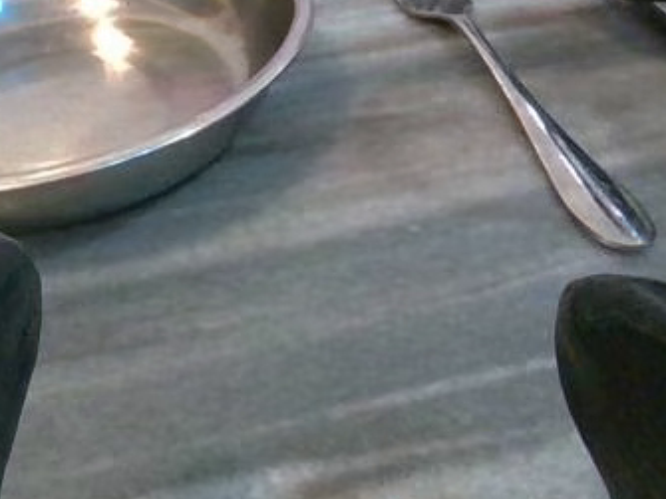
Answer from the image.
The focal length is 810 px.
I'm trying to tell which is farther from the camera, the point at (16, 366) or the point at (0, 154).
the point at (0, 154)
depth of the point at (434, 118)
9.6 in
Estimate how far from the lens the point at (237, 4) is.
10.2 in
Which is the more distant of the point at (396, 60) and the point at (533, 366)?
the point at (396, 60)
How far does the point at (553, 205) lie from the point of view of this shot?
8.5 in
